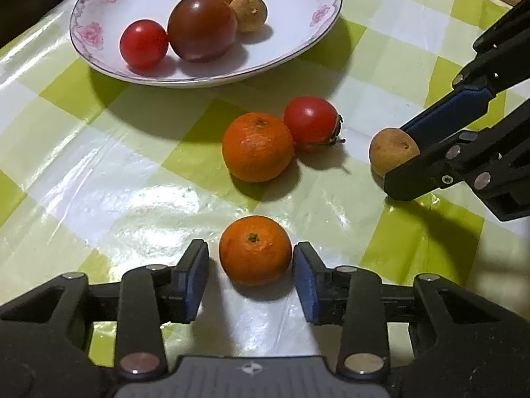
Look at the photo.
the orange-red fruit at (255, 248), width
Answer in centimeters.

Probably around 2.8 cm.

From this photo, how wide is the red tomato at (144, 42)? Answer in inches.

It's about 1.1 in across.

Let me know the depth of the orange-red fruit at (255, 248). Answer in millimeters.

139 mm, roughly.

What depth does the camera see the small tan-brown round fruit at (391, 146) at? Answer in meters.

The small tan-brown round fruit at (391, 146) sits about 0.169 m away.

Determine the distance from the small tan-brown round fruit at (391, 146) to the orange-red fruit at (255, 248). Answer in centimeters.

The distance is about 8.1 cm.

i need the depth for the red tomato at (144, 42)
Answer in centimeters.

Somewhere near 20.2 cm.

